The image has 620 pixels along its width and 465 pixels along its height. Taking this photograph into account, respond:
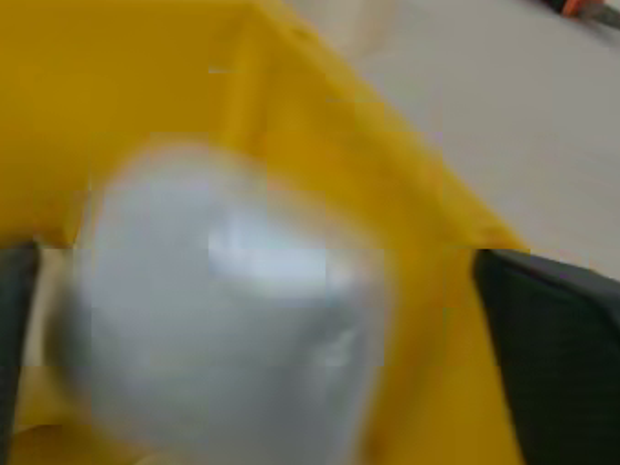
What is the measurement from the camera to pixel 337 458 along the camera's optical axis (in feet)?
0.311

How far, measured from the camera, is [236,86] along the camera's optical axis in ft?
0.734

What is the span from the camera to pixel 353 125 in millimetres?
174

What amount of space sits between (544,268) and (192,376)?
0.148 ft

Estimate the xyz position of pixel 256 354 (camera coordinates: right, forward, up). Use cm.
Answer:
(-0.7, 9.0, -1.5)

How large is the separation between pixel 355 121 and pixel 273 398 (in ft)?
0.314

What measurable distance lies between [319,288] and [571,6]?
0.512m

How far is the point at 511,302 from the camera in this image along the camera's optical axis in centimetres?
9.5

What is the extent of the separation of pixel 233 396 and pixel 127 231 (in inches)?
0.99

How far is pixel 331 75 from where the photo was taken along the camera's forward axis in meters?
0.186

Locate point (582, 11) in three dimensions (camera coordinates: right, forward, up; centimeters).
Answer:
(19.2, 54.1, 15.8)

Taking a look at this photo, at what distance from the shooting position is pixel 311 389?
9.1 centimetres

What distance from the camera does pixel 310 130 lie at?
0.194 meters

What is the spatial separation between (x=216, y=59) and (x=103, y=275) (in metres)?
0.142

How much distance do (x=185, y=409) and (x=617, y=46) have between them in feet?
1.607

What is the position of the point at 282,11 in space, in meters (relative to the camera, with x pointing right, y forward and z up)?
(-0.009, 0.215, 0.066)

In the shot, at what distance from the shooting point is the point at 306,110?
0.195 m

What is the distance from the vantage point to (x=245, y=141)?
0.740ft
